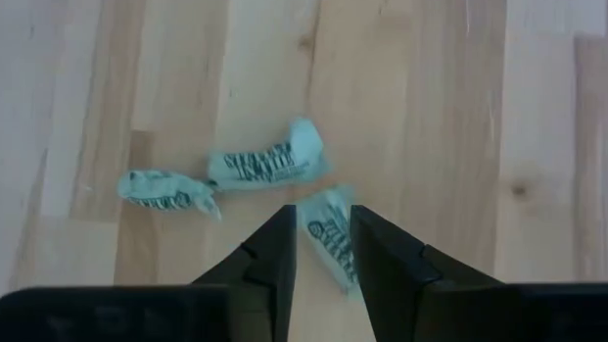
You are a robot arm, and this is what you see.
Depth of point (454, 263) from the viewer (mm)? Close to 66 millimeters.
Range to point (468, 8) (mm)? 150 millimeters.
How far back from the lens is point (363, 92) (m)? I'd say 0.151 meters.
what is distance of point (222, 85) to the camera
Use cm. Roughly 15.6 centimeters.
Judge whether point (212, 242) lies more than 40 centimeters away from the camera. no
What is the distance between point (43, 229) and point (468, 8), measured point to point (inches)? I get 9.2 inches.
